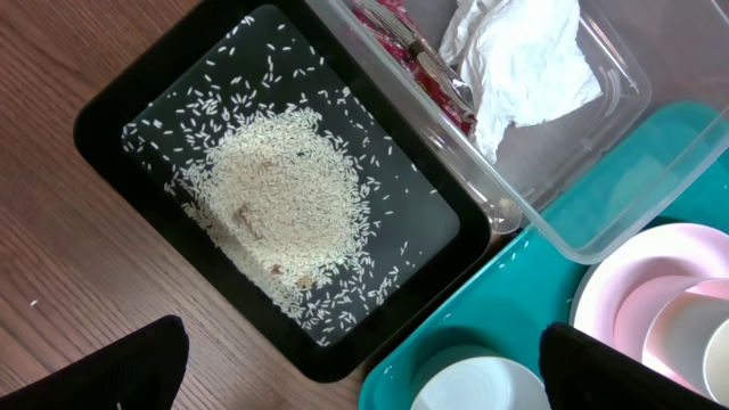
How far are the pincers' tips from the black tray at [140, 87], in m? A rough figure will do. I'd put it at 0.27 meters.
